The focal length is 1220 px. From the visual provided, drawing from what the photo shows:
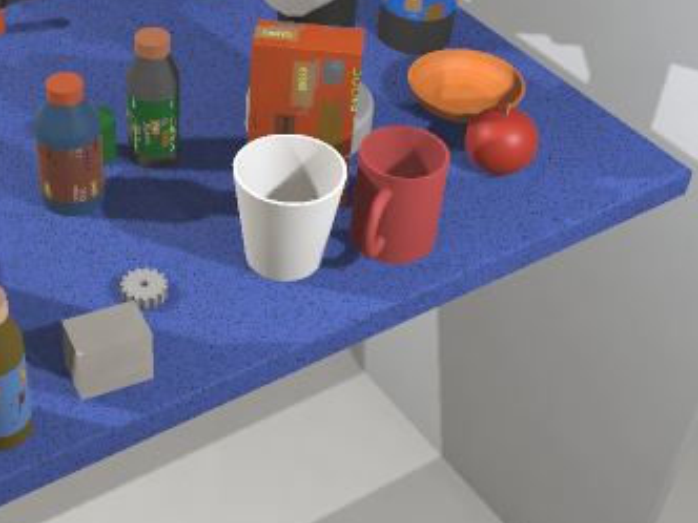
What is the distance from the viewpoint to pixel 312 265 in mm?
988

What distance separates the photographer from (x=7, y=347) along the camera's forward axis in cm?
78.0

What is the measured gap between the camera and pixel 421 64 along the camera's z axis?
119.4cm

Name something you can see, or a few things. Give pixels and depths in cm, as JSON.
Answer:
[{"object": "cup", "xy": [289, 177], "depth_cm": 100.1}, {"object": "box", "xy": [305, 82], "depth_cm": 97.6}, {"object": "mug", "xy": [396, 200], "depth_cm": 97.1}]

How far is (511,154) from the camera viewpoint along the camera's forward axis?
1078 millimetres
